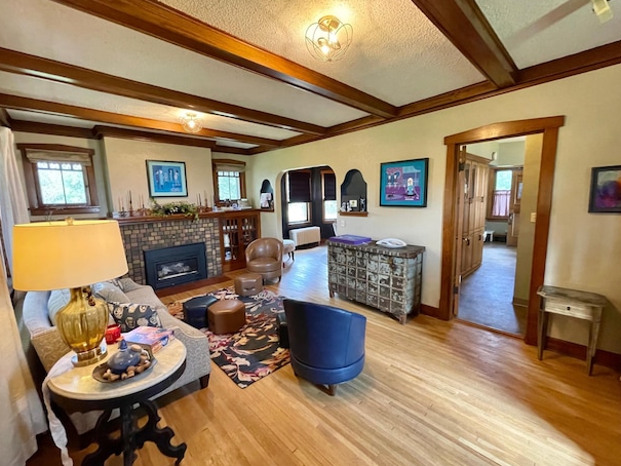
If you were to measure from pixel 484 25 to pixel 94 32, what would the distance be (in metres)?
2.62

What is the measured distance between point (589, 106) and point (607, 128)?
24cm

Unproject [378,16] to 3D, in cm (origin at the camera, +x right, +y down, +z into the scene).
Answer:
(43, -137, 169)

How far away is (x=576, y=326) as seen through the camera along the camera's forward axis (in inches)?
102

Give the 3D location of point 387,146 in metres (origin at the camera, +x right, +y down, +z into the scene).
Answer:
(1.11, -1.25, 3.83)

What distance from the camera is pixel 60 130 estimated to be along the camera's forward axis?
4.05 metres

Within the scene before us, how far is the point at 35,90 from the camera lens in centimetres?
277

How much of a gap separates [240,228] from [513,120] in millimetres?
5061

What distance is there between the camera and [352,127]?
4179mm

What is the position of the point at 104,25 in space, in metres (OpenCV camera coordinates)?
(-1.34, -1.35, 1.71)

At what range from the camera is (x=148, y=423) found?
163cm

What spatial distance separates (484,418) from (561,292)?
4.82ft

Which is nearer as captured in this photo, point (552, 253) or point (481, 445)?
point (481, 445)

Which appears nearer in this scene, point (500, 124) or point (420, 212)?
point (500, 124)

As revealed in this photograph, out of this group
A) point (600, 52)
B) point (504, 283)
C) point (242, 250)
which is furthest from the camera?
point (242, 250)

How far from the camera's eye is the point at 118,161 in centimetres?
442

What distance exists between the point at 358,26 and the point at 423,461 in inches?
110

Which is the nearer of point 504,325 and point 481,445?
point 481,445

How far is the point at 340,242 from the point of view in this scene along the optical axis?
3917 mm

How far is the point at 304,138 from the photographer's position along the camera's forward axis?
16.6 feet

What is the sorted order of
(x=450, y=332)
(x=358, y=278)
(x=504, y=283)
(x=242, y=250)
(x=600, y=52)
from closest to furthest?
1. (x=600, y=52)
2. (x=450, y=332)
3. (x=358, y=278)
4. (x=504, y=283)
5. (x=242, y=250)

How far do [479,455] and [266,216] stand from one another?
5.59 m

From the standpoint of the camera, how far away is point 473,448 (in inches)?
67.8
